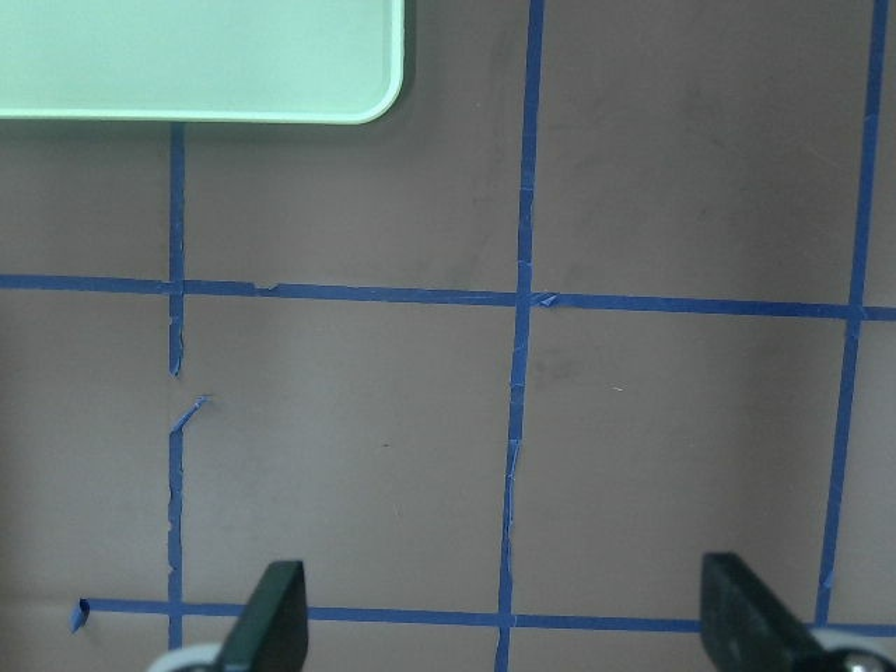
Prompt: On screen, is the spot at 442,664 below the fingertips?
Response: Yes.

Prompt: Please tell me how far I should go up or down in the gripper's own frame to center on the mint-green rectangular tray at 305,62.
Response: It's 21.4 cm up.

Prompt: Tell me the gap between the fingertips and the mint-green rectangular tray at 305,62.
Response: It's 38.7 cm.

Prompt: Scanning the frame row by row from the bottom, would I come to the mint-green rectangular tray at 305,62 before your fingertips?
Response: No.

